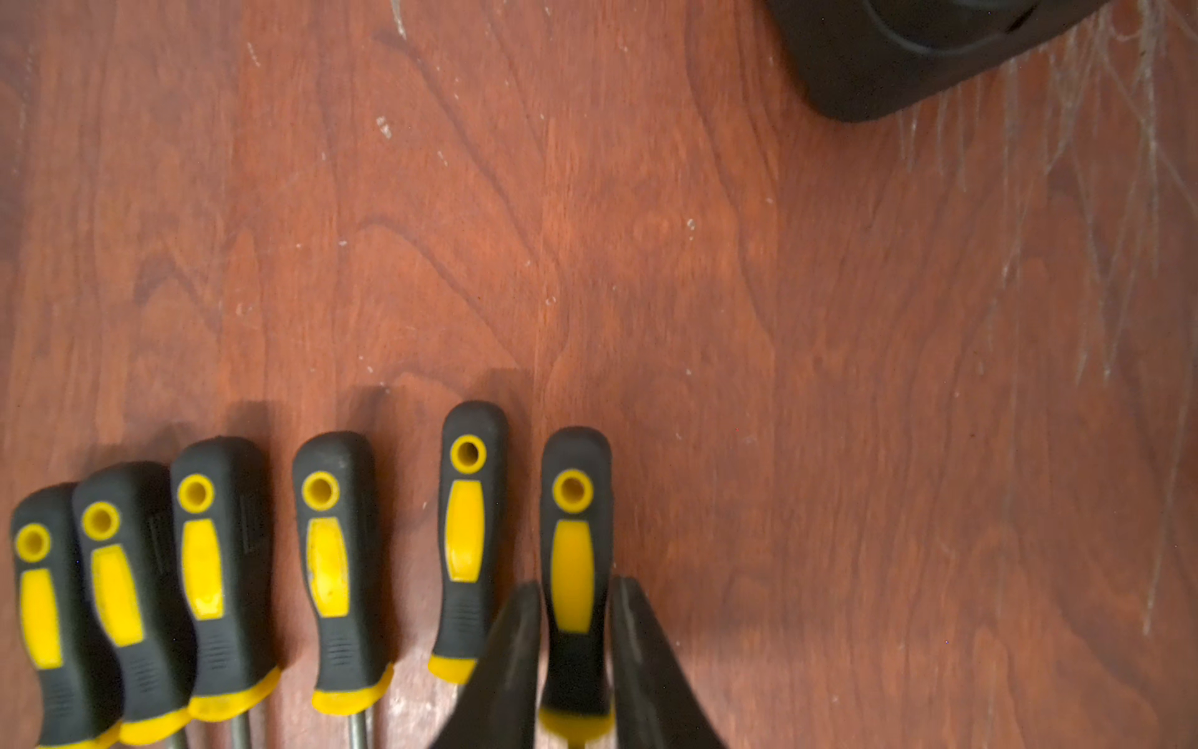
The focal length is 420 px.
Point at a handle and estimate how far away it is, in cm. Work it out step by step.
Location: (575, 563)
Edge pixels: (543, 586), (607, 585)
Size in pixels = √((607 - 543)² + (586 - 585)²) = 64 px
Real size ≈ 1.4 cm
Distance = focal length · real size / size in pixels = 420 · 1.4 / 64 = 9.2 cm
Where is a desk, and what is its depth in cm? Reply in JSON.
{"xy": [712, 291], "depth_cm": 11.3}
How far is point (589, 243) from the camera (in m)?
0.114
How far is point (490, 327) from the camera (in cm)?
11.4
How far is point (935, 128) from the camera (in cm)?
11.5
